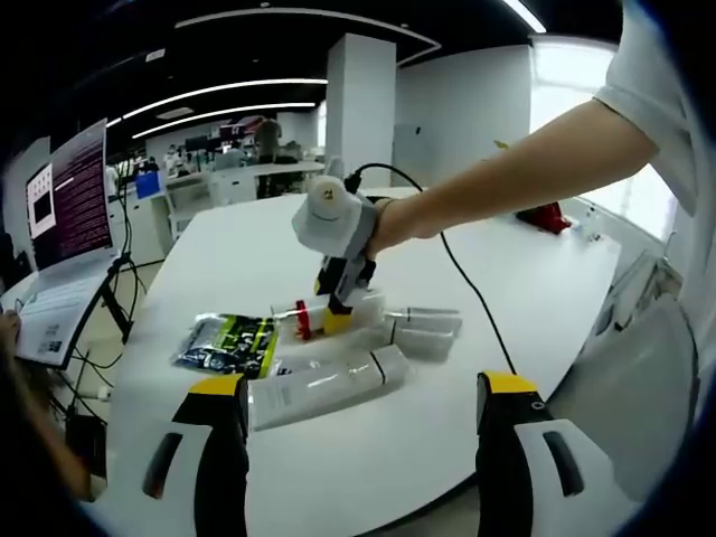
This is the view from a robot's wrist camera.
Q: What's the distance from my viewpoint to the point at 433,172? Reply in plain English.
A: 319 centimeters from the camera.
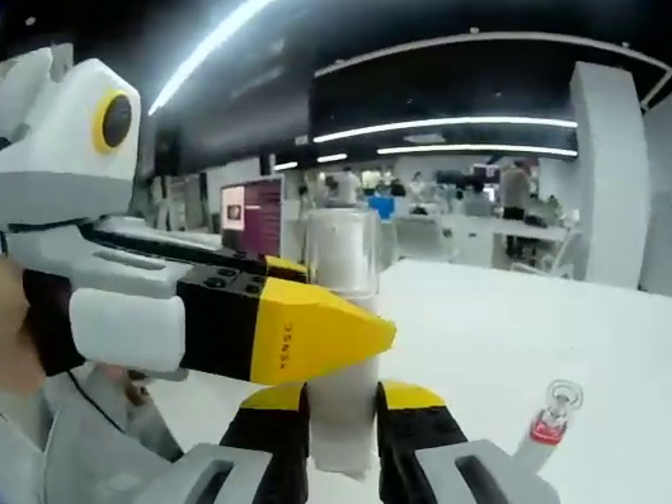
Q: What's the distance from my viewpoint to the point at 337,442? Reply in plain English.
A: 9 centimeters from the camera.
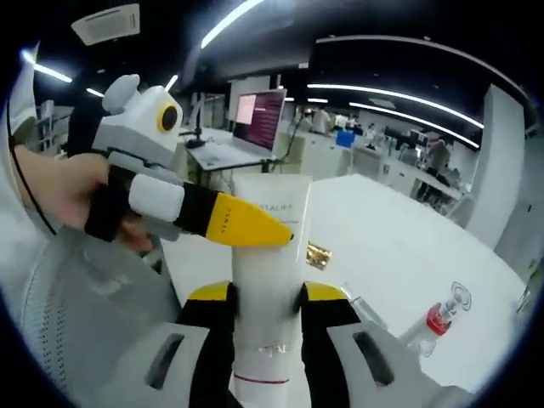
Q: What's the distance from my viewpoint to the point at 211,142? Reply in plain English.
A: 80 centimeters from the camera.
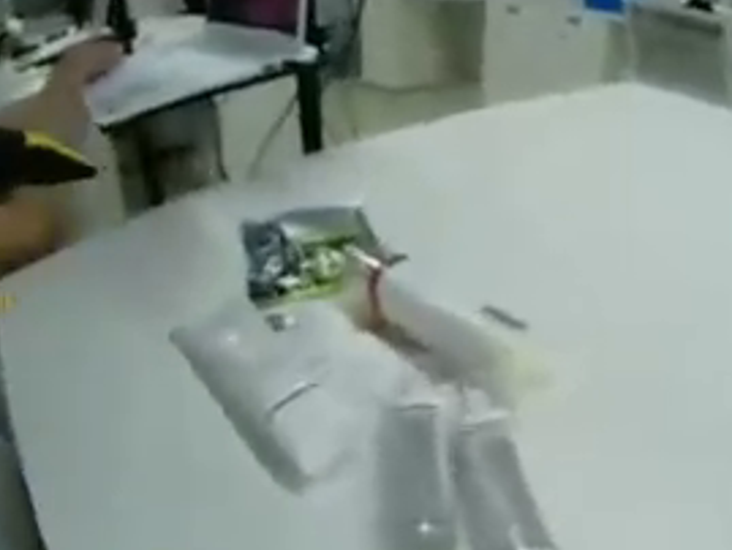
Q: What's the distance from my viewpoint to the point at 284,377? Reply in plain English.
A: 32 centimeters from the camera.
